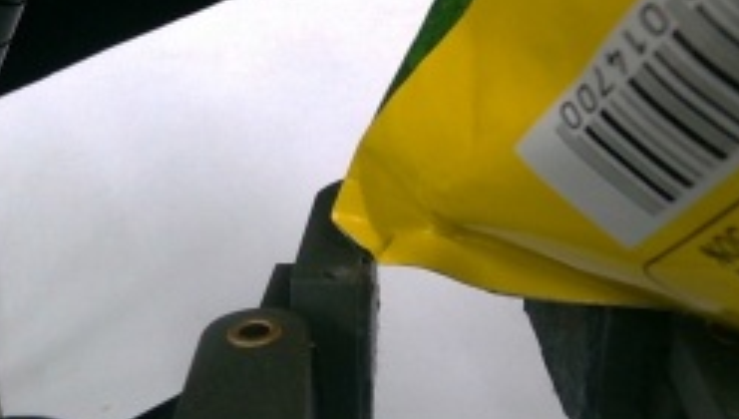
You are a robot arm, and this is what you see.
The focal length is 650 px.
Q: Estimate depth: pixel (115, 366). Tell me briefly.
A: Looks like 10 inches.
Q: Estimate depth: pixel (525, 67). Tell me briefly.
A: Looks like 2 inches.
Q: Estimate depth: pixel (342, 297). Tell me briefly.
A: Looks like 3 inches.
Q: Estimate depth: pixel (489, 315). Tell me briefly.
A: Looks like 9 inches.
